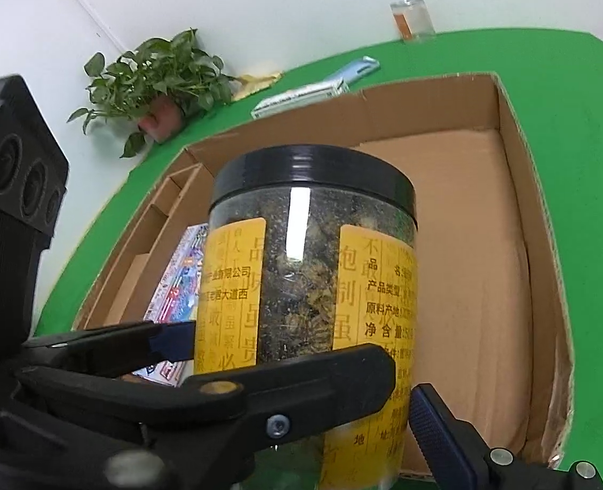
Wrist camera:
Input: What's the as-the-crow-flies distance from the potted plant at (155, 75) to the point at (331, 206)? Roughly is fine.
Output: 105 centimeters
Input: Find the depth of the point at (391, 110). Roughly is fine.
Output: 31 centimeters
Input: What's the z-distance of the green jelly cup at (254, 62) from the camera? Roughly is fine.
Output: This image doesn't seem to have a green jelly cup in it.
